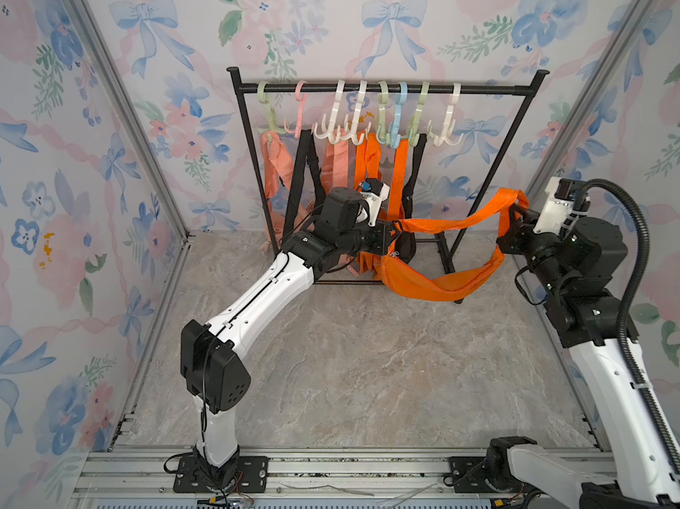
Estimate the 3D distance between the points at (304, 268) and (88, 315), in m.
0.56
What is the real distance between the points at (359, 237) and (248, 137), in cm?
37.5
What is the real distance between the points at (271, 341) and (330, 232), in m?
0.49
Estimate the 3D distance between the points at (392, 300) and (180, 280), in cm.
69.3
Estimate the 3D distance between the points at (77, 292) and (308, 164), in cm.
60.2
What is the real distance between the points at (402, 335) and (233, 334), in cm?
62.4
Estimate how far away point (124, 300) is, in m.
0.92
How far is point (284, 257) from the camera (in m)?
0.56
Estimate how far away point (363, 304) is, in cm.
105.0
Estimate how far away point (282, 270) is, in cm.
53.9
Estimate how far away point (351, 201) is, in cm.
58.0
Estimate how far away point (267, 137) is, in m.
0.78
